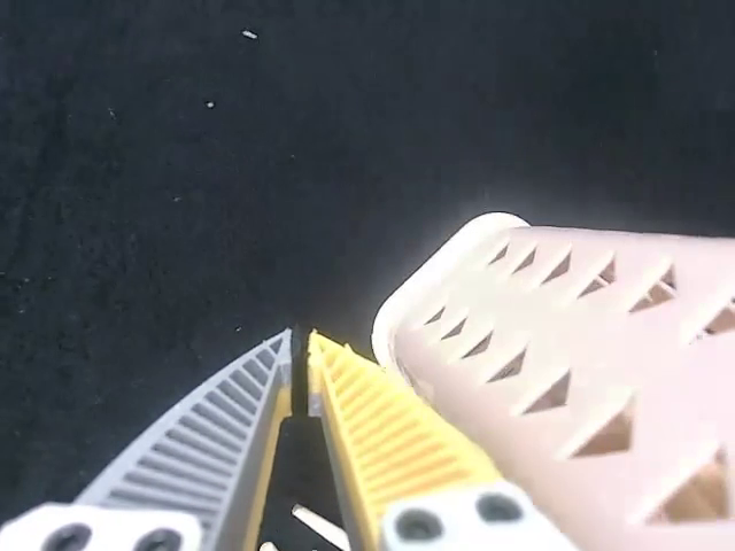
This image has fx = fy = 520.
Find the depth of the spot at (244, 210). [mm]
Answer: about 170 millimetres
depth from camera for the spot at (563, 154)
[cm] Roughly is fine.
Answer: about 18 centimetres
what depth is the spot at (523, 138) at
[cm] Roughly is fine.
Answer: about 18 centimetres
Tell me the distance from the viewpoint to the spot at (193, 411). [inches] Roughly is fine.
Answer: about 4 inches
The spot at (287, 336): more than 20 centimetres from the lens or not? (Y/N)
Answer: N
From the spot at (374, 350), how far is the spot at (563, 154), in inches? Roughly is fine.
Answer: about 4 inches
